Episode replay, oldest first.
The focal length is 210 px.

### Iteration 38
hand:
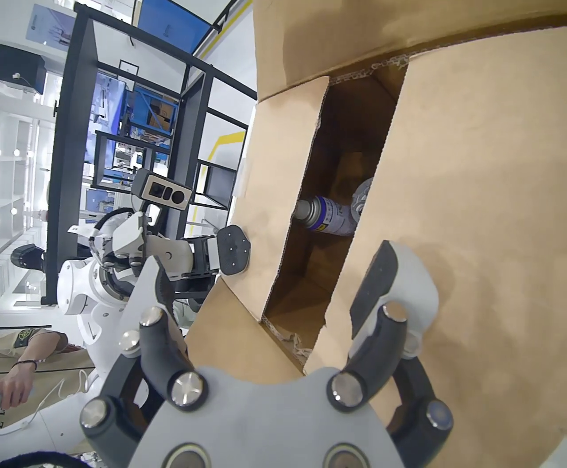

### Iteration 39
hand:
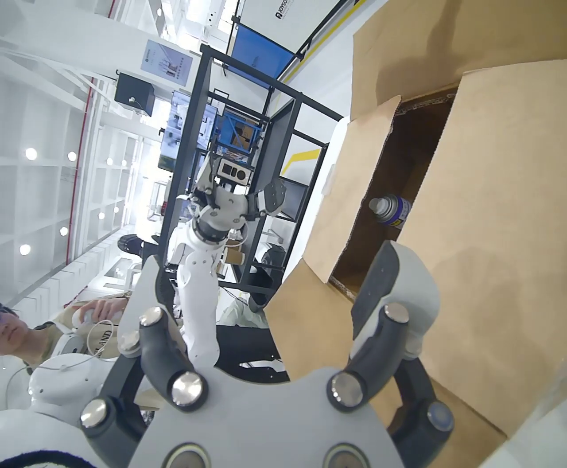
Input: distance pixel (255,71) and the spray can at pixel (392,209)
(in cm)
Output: roughly 64.1 cm
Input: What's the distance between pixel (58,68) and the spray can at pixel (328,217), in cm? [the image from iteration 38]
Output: roughly 372.0 cm
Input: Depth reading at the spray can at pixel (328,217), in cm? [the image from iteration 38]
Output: roughly 25.2 cm
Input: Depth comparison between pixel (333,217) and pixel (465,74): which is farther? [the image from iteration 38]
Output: pixel (333,217)
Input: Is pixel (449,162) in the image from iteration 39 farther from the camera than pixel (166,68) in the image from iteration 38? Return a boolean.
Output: false
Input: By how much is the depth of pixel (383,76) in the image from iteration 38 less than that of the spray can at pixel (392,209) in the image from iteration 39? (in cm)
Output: 13.3 cm
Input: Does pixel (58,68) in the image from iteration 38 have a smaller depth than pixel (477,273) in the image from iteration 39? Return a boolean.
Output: false
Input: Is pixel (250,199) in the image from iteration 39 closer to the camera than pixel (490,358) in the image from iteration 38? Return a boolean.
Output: false
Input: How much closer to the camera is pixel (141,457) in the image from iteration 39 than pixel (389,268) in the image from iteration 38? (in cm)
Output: 4.1 cm
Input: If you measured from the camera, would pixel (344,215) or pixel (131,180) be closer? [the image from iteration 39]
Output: pixel (344,215)
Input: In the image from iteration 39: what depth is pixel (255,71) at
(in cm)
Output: roughly 65.3 cm
